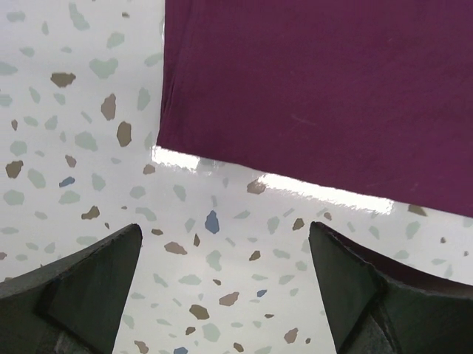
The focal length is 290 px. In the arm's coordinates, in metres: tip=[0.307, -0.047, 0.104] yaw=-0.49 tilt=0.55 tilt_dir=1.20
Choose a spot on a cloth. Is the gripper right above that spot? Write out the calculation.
Cloth: pixel (318, 96)
Spot straight below the gripper: (237, 176)
Error right in the image ≈ 0.060 m
Error up in the image ≈ 0.064 m
Image right, in the arm's axes = (cos(yaw), sin(yaw)) = (cos(-0.49), sin(-0.49)) = (0.882, -0.471)
Image up, in the arm's axes = (-sin(yaw), cos(yaw)) = (0.471, 0.882)
Move = error right · image right + error up · image up = 0.060 · (0.882, -0.471) + 0.064 · (0.471, 0.882) = (0.083, 0.028) m
Goal = tip + move = (0.307, -0.047) + (0.083, 0.028) = (0.390, -0.019) m
Distance to move = √(0.083² + 0.028²) = 0.088 m
Lined up (within 0.02 m)? 0.088 ≥ 0.02, so no
